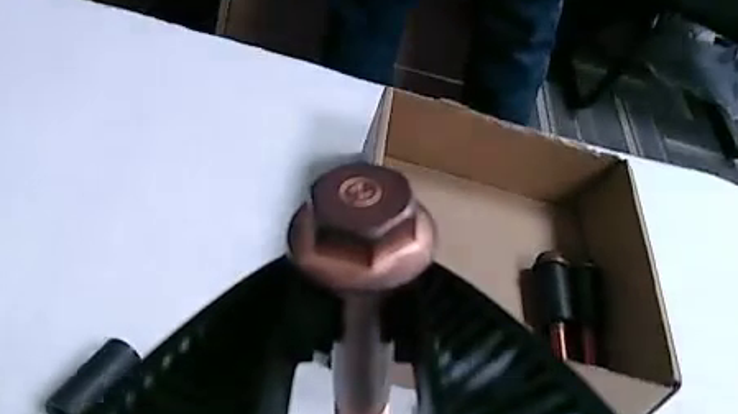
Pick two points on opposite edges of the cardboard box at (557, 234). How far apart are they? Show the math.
Real span: about 19.2 cm
Opposite edges: (390, 89), (668, 330)
Span in the image = sqrt((668 - 390)^2 + (330 - 89)^2) = 368 px
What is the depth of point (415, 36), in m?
1.28
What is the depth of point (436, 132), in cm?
44.1
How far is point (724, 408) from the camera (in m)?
0.40
